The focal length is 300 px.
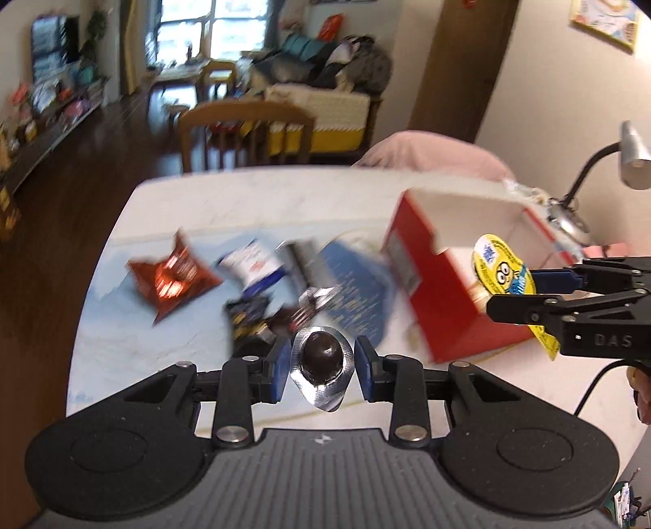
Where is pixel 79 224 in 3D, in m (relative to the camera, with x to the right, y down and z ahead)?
(-1.481, -0.292, 1.413)

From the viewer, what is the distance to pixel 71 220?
141.7 cm

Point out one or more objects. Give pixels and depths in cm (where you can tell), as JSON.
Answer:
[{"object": "white-blue packet", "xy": [254, 267], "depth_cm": 37.7}, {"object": "orange-brown bag", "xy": [173, 281], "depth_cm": 31.5}, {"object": "pink cushion", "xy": [431, 153], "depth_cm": 84.7}, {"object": "desk lamp", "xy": [627, 151]}, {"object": "red box", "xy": [444, 281], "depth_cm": 31.9}, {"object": "wooden chair", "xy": [244, 134], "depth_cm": 193.1}]

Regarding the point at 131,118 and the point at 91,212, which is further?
the point at 131,118

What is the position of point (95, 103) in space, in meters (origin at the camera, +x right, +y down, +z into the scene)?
(-2.875, -2.136, 2.613)

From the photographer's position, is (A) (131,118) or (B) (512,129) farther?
(A) (131,118)

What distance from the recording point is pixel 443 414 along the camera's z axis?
294 millimetres

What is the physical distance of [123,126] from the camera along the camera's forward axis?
2.481 meters

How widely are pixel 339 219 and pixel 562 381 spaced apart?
18.07 inches

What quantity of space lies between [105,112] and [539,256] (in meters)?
4.439

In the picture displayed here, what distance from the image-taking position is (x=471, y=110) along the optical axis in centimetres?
222.9

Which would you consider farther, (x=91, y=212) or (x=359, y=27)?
(x=359, y=27)

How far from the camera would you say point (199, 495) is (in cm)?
4.0

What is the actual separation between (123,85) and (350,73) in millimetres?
3647

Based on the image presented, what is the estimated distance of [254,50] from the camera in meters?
3.504

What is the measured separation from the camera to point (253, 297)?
34.1 centimetres

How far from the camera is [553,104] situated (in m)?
0.768

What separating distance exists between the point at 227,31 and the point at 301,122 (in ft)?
13.597
